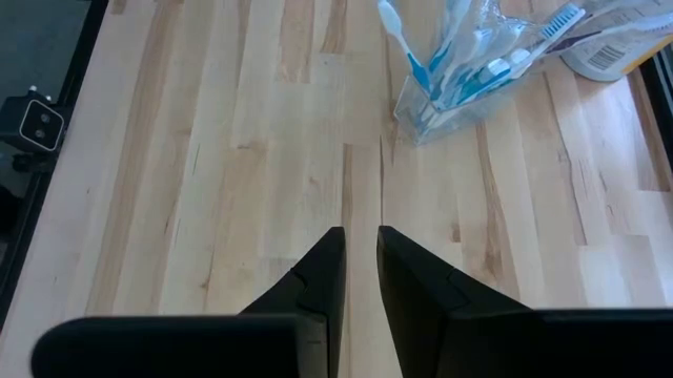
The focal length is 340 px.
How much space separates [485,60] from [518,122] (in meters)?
0.136

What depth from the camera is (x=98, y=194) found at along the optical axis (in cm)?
36.4

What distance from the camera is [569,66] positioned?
457 mm

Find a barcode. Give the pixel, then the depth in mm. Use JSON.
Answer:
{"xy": [605, 51], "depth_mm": 412}

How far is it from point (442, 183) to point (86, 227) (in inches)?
15.19

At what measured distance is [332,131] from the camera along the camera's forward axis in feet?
1.332

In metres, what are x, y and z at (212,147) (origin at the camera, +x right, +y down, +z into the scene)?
(-0.139, -0.045, 0.391)

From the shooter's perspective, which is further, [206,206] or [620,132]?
[620,132]

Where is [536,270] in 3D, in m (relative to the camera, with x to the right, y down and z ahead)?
(0.217, 0.090, 0.365)

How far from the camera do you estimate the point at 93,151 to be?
0.379 m

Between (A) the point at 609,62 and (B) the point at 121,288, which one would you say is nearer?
(B) the point at 121,288

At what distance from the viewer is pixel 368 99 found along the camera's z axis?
16.67 inches

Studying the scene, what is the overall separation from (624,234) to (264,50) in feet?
1.575

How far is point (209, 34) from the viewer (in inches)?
17.39

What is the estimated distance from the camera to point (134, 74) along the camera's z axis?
41.5 centimetres

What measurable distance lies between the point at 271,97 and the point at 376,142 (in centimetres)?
13.9

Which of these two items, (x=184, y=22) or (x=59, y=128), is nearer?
(x=59, y=128)

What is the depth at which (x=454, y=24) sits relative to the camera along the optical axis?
0.278 m
